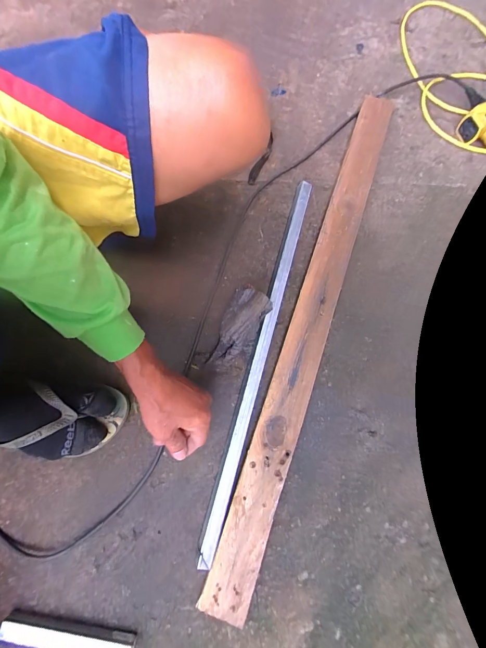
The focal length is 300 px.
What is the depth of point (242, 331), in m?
0.43
